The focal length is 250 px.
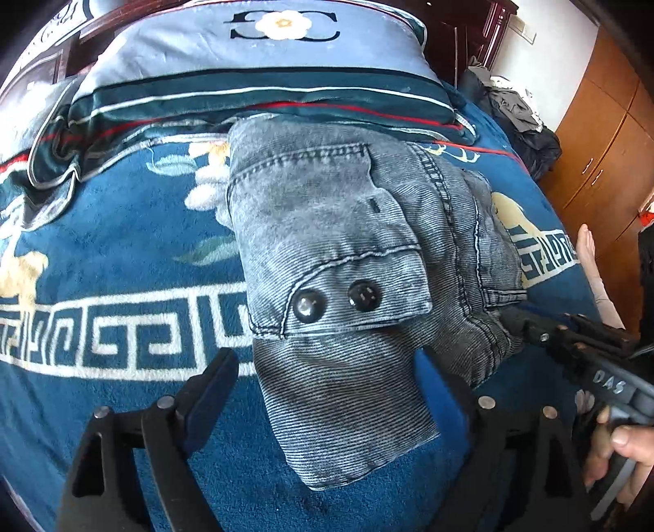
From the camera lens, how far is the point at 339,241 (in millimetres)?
109

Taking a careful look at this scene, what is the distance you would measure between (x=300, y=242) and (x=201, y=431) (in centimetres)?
8.5

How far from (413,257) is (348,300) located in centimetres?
3.5

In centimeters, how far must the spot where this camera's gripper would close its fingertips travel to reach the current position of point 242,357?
4.7

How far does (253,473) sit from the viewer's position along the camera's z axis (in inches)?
3.90

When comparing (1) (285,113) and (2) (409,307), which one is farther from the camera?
(1) (285,113)

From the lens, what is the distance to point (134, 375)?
113 mm

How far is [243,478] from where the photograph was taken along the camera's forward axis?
9.6 centimetres

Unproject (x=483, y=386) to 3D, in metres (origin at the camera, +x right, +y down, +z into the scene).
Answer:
(0.111, 0.073, 0.137)

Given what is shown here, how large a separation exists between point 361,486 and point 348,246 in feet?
0.413

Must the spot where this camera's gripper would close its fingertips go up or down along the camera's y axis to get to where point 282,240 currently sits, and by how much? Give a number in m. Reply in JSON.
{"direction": "up", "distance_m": 0.053}

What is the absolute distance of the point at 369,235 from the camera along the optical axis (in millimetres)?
110

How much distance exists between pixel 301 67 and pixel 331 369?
14.35 inches

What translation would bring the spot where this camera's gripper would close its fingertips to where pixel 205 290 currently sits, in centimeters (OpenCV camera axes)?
(-7.7, -2.9, 2.2)

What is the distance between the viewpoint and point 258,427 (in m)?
0.113

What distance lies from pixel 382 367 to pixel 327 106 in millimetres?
318

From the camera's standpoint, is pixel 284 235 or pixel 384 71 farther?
pixel 384 71

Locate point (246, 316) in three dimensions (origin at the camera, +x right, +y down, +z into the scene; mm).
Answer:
(-47, 22, 150)

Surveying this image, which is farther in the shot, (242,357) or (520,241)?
(520,241)

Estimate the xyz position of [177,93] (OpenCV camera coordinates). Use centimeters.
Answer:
(-19.0, -24.6, 21.8)

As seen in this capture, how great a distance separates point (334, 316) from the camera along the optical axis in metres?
0.097

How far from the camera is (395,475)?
106 millimetres

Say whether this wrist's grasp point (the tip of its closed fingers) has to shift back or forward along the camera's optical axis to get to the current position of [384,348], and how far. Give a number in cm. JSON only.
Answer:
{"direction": "back", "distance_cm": 3.2}

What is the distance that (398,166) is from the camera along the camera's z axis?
145 mm

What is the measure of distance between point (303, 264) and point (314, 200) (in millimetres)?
43

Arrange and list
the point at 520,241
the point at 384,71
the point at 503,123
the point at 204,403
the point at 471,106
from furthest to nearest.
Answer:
the point at 503,123, the point at 471,106, the point at 384,71, the point at 520,241, the point at 204,403

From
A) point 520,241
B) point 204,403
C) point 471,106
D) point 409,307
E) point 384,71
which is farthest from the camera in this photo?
point 471,106
